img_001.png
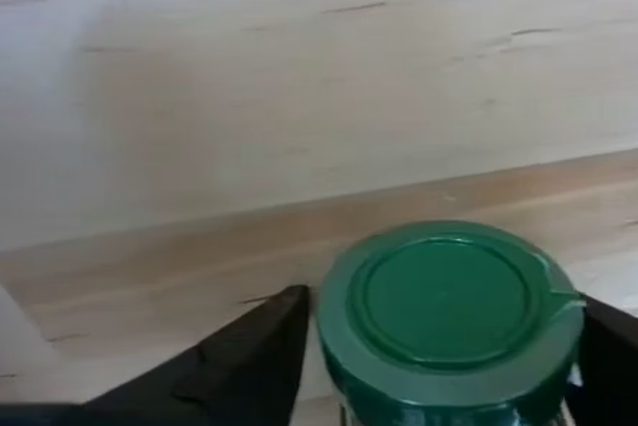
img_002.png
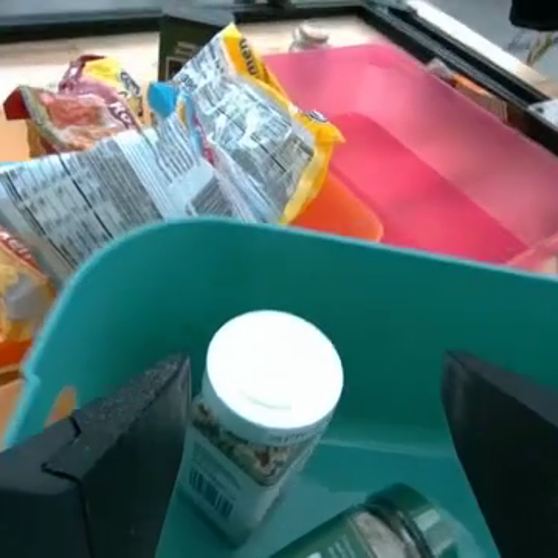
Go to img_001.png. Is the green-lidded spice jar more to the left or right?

right

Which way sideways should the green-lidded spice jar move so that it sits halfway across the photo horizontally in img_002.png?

left

